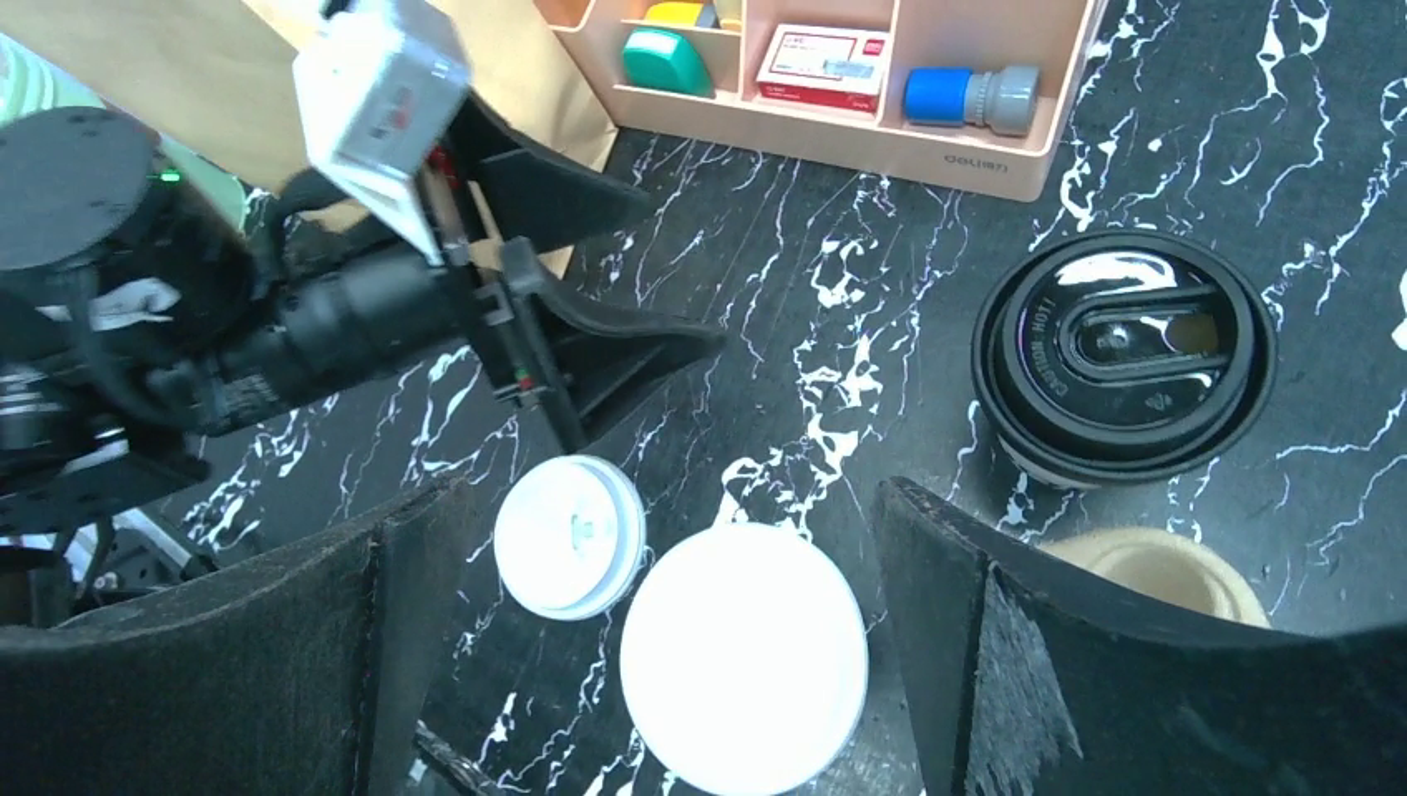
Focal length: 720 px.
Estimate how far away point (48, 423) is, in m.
0.22
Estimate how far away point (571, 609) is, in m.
0.38
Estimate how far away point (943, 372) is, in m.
0.36
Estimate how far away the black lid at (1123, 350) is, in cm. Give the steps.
True span ≈ 8.0 cm
Opposite edges: (1120, 230), (1127, 477)
Span in pixels = √((1127 - 1120)² + (477 - 230)²) = 247 px
Distance from the camera = focal length · true span / span in pixels = 720 · 8.0 / 247 = 23.3 cm
